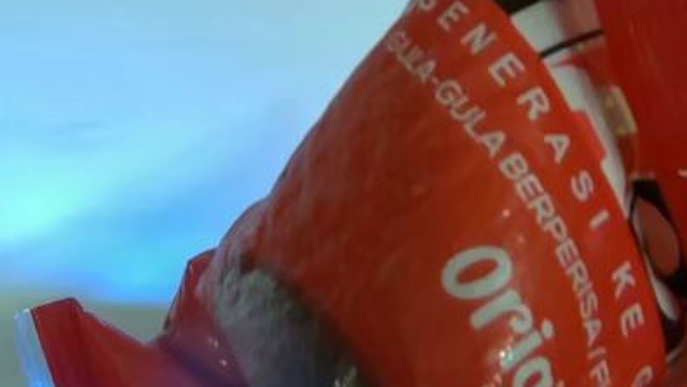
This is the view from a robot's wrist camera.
camera-to-spot at pixel (96, 131) distance ... 20.7 cm
est. distance the spot at pixel (286, 84) to the spot at pixel (244, 44) ... 1.9 cm
estimated 3D distance, the spot at pixel (185, 18) to the spot at pixel (173, 164) ... 5.7 cm
depth reading for the spot at pixel (286, 84) ... 19.4 cm
depth of the spot at pixel (248, 192) ... 22.0 cm
